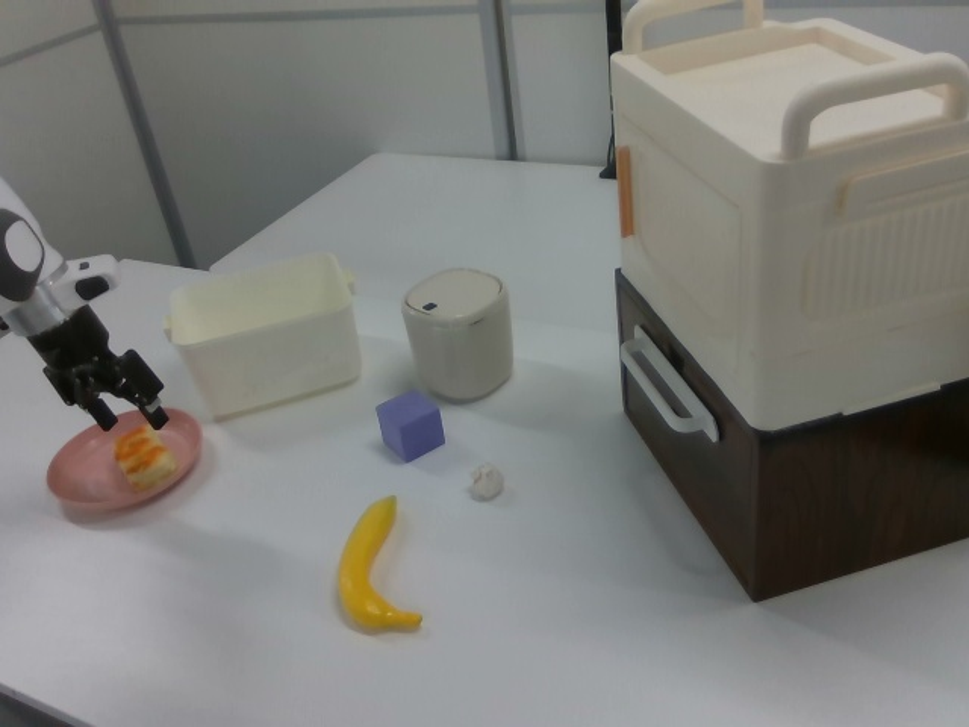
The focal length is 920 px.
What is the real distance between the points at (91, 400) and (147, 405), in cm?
10.1
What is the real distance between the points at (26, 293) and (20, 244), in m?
0.047
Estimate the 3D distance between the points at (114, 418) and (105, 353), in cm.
13.3
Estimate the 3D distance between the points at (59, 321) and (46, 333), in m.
0.032
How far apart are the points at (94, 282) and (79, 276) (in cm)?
1.6
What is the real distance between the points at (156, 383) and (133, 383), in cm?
2.7
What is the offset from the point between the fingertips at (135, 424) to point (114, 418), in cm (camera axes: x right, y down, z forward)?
-3.6, -0.6, 2.5
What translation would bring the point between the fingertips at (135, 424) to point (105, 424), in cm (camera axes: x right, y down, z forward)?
-4.2, 0.1, 1.3
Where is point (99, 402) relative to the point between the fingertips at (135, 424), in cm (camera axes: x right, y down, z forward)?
-4.7, -2.7, 0.7
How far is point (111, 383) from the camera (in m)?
1.054
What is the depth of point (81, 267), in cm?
101.0
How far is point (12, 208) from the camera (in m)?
0.949
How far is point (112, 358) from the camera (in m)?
1.051
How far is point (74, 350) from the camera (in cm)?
101.8
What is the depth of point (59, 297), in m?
0.986
